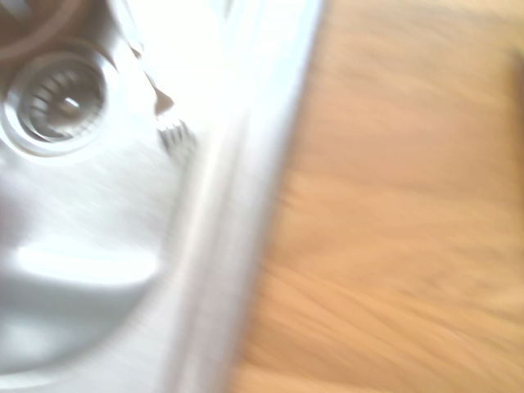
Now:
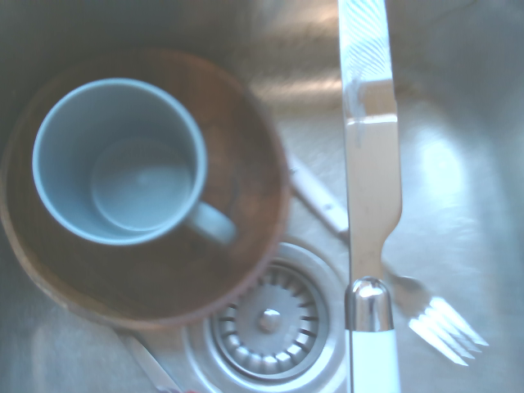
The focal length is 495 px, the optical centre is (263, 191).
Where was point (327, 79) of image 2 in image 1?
out of view
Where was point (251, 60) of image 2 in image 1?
out of view
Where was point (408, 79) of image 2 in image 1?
out of view
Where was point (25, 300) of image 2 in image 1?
out of view
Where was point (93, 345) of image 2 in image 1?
out of view
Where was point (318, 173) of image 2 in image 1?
out of view
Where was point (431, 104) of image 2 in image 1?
out of view
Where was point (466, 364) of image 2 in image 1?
[171, 144]
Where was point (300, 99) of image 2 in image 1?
out of view
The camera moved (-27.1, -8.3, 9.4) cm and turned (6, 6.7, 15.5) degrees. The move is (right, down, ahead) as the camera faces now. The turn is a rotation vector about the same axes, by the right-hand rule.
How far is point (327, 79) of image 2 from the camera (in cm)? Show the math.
In image 1: out of view, so can't triangulate
Depth by eye ≈ 36.5 cm
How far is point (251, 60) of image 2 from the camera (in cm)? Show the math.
In image 1: out of view, so can't triangulate
Depth by eye ≈ 35.6 cm
